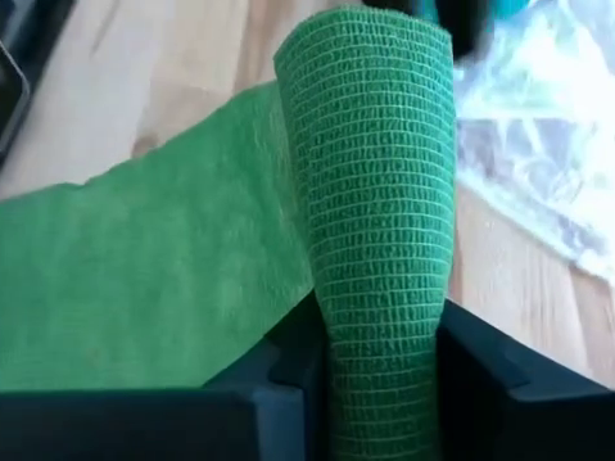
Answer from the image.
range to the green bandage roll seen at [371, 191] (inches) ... 3.1
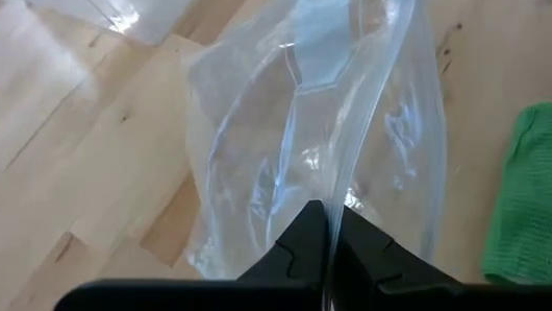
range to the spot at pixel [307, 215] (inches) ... 3.5
